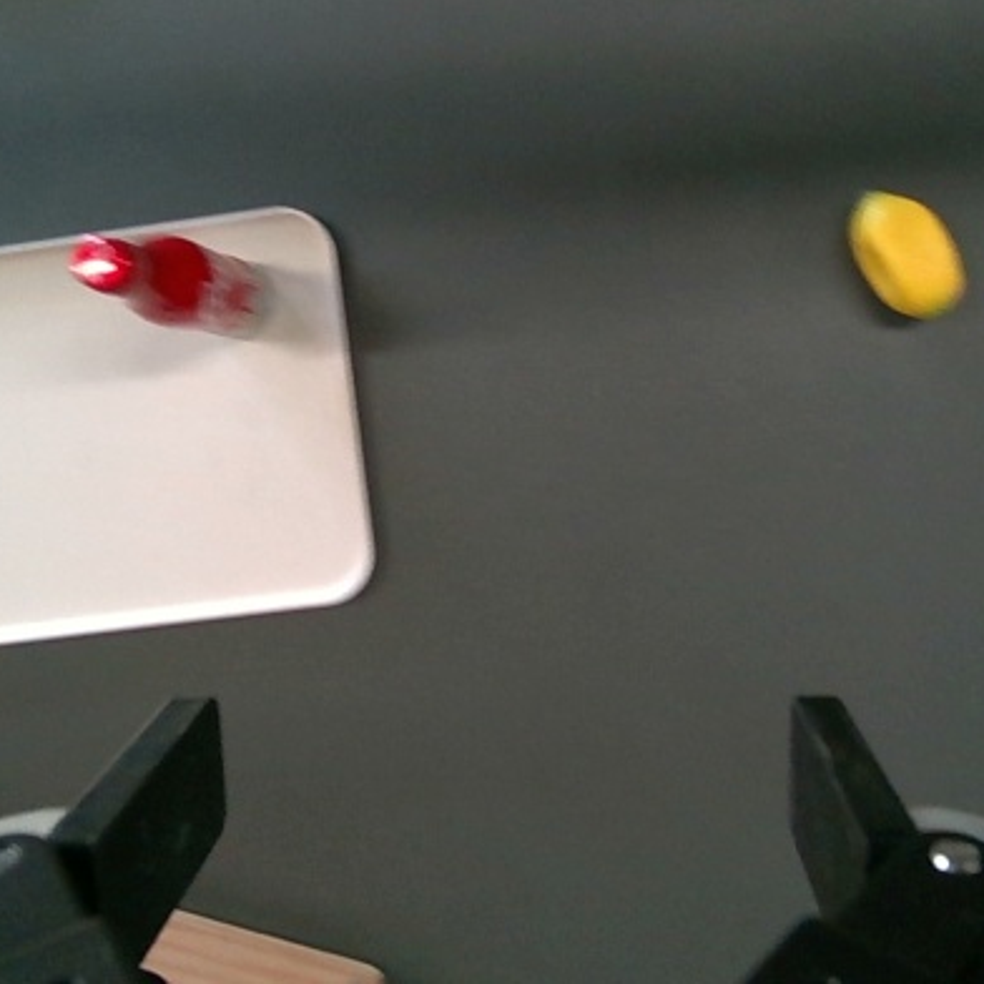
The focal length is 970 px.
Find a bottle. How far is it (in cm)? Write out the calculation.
Position in the image: (179, 282)
Endpoints: (156, 323), (177, 237)
Size in pixels = √((177 − 156)² + (323 − 237)²) = 89 px
Actual size ≈ 5.1 cm
Depth = focal length × actual size ÷ size in pixels = 970 × 5.1 ÷ 89 = 55.6 cm
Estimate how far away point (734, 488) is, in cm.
64.8
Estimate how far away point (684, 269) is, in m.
0.653
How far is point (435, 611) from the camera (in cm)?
64.8
